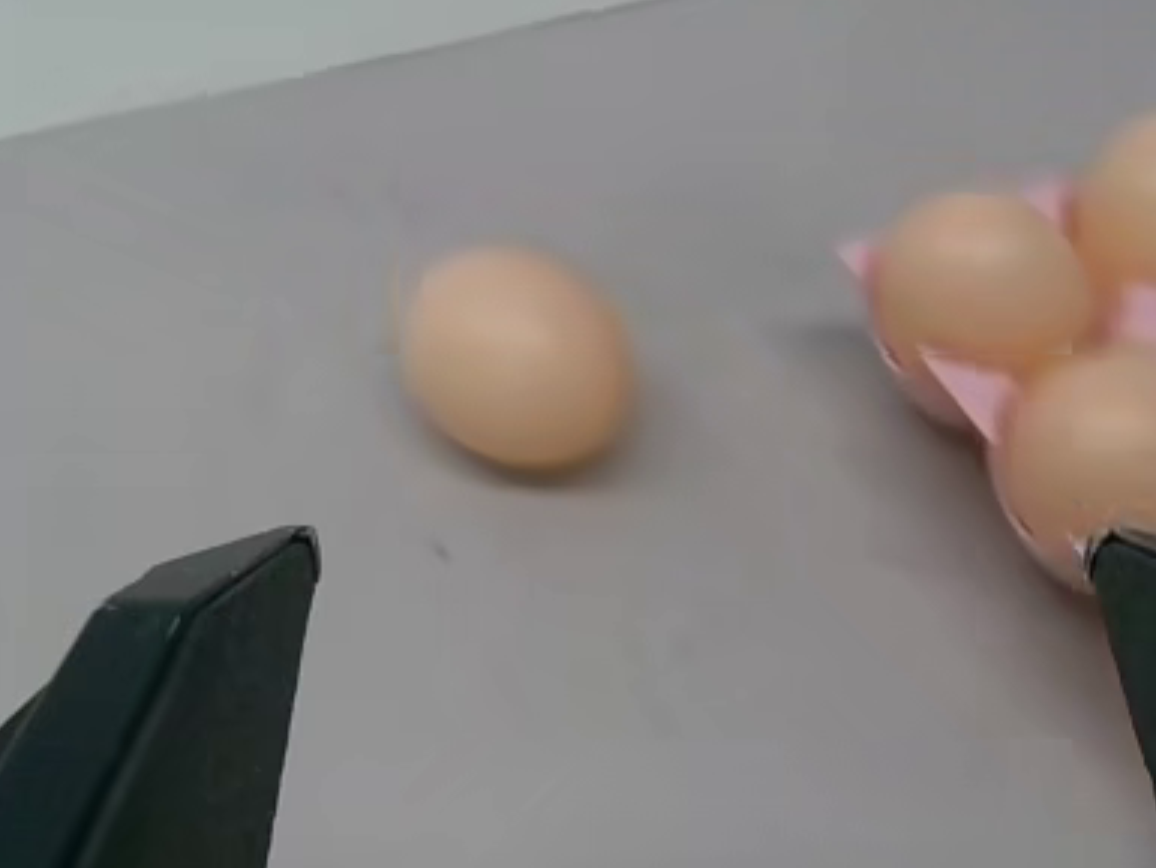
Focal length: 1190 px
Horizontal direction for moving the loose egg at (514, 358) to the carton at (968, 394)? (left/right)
right
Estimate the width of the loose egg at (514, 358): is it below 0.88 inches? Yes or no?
no
